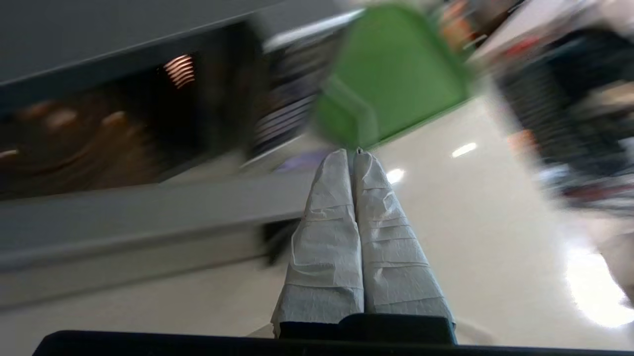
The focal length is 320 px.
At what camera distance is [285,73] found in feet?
1.028

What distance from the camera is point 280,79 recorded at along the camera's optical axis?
1.046 feet

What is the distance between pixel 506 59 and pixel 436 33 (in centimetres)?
50.7

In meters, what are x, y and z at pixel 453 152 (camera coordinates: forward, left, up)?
(0.619, -0.261, 0.051)

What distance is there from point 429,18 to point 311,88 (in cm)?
45.7

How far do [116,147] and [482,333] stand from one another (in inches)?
24.17

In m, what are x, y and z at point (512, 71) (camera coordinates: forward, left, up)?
(1.026, -0.626, 0.347)

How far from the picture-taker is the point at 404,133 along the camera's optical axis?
598mm

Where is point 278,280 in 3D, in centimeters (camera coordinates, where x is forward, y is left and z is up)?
(44.6, 5.7, -14.3)

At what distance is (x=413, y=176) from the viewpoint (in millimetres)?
577

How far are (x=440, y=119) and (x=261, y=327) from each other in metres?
0.494

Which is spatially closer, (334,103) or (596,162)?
(334,103)

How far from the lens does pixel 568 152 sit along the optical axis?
3.073ft

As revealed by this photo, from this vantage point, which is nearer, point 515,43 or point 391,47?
point 391,47

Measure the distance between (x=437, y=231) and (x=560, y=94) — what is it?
0.707m

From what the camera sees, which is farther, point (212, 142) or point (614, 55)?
point (614, 55)

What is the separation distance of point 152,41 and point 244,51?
3.32 inches

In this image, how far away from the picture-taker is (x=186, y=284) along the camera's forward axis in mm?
414

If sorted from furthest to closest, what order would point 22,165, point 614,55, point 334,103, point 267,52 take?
point 614,55
point 334,103
point 22,165
point 267,52

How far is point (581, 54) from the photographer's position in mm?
876

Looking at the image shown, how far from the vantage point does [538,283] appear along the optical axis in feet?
1.927

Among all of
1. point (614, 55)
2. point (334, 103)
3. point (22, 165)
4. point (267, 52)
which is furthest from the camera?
point (614, 55)

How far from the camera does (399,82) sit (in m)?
0.628
